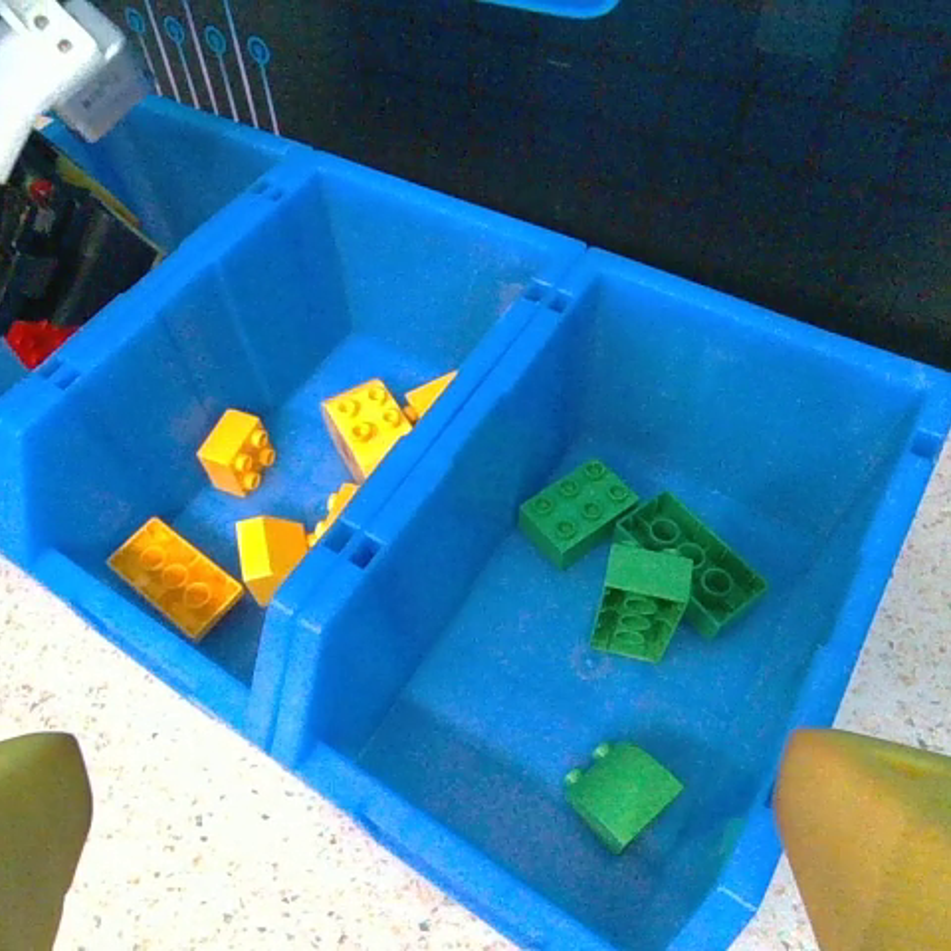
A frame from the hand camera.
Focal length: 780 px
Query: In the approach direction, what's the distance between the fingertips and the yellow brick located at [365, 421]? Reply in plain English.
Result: The forward distance from the fingertips along the tool axis to the yellow brick located at [365, 421] is 11.3 inches.
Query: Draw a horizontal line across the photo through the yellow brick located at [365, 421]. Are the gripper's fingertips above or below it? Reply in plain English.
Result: The gripper's fingertips appear below the yellow brick located at [365, 421] in the photo.
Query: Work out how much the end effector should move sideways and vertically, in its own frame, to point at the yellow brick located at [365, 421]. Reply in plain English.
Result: The alignment correction needed for the yellow brick located at [365, 421] in gripper coordinates is 1.1 inches left and 2.7 inches down.
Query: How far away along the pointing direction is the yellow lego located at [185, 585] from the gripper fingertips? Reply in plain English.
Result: The along-axis distance from the fingertips to the yellow lego located at [185, 585] works out to 9.1 inches.
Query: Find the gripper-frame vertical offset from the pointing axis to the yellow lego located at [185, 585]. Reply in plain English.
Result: The gripper's vertical error to the yellow lego located at [185, 585], expressed in its own frame, is 5.1 inches down.
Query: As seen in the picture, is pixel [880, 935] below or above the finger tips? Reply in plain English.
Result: Pixel [880, 935] appears below the finger tips in the picture.
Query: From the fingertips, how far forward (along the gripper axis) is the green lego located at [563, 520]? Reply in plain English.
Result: Along the gripper's pointing direction, the green lego located at [563, 520] lies ahead of the fingertips by 9.7 inches.
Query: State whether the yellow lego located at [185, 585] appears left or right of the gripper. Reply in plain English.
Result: To reach the yellow lego located at [185, 585], the hand has to go left.
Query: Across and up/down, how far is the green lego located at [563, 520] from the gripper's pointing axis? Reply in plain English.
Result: Aligning the claw with the green lego located at [563, 520] in gripper coordinates takes 2.5 inches right and 4.0 inches down.
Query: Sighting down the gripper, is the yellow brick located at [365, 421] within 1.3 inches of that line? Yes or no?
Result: No.
